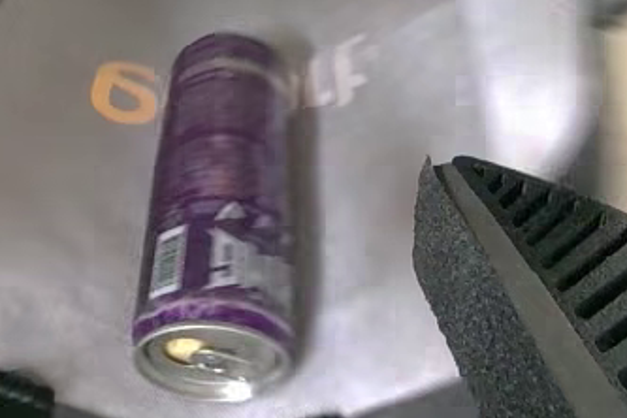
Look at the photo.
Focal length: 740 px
Q1. Width across the can, please. Answer in cm. Answer in JSON.
A1. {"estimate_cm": 5.7}

Q2. what depth is the can at
Answer in cm. Answer in JSON.
A2. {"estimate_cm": 26.3}

